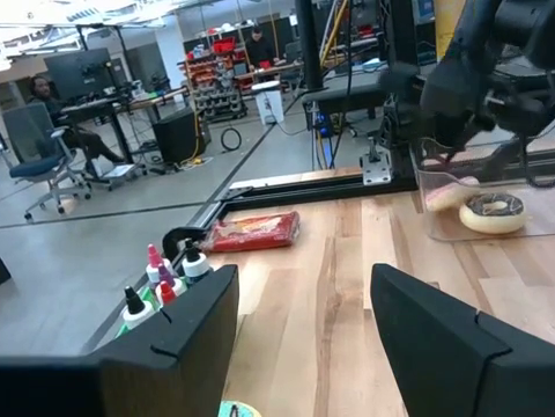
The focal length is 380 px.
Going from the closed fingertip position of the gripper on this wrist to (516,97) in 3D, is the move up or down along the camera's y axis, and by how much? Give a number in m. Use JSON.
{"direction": "up", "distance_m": 0.142}

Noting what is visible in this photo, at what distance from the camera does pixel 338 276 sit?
496 millimetres

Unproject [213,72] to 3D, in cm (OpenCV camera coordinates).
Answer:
(-91.1, -192.0, 529.4)

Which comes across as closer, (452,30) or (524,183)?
(524,183)

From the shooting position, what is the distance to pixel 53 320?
2117 millimetres

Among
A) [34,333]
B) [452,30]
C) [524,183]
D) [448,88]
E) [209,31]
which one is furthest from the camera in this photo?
[209,31]

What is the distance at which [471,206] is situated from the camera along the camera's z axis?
523mm

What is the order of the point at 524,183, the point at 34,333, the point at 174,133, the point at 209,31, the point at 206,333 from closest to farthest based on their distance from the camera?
1. the point at 206,333
2. the point at 524,183
3. the point at 34,333
4. the point at 174,133
5. the point at 209,31

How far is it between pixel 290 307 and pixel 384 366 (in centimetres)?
14.0

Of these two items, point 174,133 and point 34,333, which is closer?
point 34,333

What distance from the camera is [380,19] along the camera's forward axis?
61.0 centimetres

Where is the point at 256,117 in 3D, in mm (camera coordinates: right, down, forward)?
(-348, -1458, 6036)

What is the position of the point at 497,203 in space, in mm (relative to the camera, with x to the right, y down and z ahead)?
(304, -7, 518)

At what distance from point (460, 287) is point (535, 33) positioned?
0.27 metres

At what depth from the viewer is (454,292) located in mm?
422

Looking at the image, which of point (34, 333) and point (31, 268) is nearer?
point (34, 333)

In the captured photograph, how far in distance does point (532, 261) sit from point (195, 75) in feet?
17.71

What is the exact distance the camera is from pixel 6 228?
3794mm

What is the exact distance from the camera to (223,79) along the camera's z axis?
533.1cm

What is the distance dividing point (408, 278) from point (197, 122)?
189.52 inches

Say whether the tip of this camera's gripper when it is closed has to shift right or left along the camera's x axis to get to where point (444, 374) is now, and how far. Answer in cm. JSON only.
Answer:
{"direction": "right", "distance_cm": 2.3}

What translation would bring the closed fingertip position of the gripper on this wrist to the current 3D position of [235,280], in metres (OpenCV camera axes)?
(-0.020, -0.001, -0.013)

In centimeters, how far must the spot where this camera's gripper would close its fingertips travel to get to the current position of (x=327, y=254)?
44.8

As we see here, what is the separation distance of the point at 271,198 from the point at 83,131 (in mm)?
4021

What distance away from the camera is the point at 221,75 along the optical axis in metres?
5.32

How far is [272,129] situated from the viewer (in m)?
5.28

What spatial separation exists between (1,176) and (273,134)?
3.96 metres
